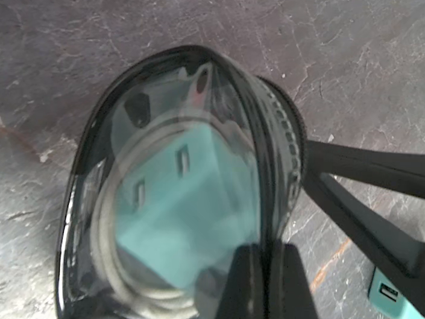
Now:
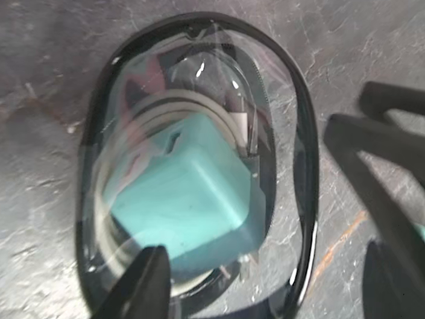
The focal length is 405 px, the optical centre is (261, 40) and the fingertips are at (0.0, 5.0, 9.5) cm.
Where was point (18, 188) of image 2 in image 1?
out of view
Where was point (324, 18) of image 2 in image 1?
[317, 30]
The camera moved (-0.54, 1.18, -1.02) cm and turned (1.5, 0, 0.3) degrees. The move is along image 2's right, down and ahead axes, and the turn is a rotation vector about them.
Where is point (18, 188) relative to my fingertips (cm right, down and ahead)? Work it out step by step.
In image 1: out of view, so can't triangulate
Depth by eye: about 14.3 cm
Right of the camera: about -8.6 cm
Down from the camera: about 4.9 cm
From the fingertips = (right, down, depth) - fingertips = (-8.6, 4.9, 14.3) - (0.0, 5.0, 9.5) = (-8.6, -0.1, 4.8) cm
Between the fingers? no
